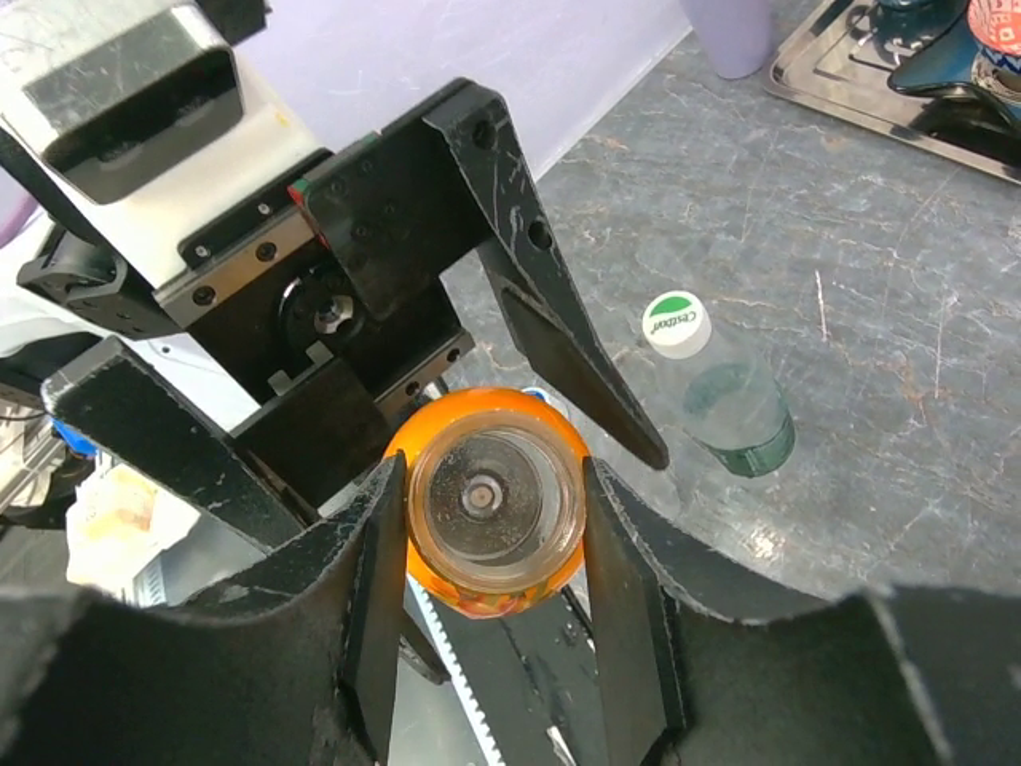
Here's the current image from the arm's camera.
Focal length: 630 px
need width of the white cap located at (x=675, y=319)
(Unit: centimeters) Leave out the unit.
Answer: 3.2
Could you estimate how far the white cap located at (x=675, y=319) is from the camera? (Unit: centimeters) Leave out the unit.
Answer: 31.1
